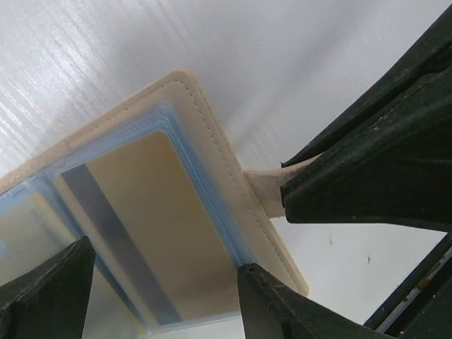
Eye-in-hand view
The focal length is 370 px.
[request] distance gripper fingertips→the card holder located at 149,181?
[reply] About 1.4 inches.
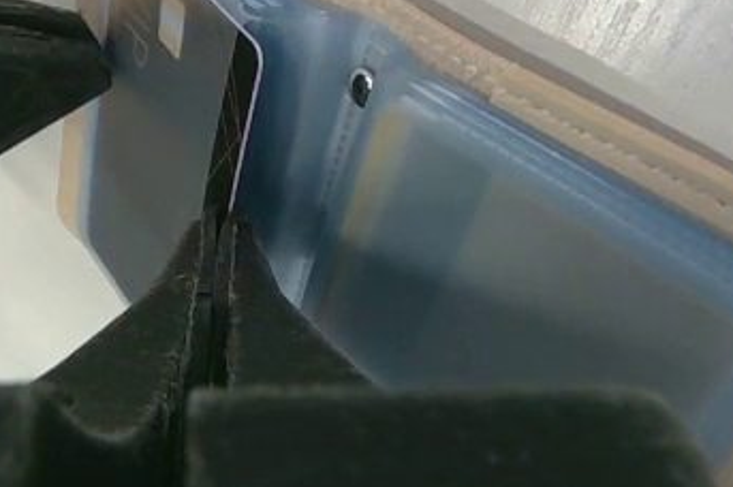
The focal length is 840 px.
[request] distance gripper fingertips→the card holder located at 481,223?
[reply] About 2.0 inches.
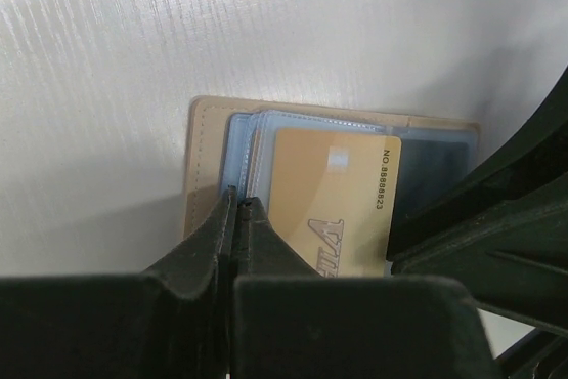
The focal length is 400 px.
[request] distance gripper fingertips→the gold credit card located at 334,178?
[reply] About 1.5 inches.
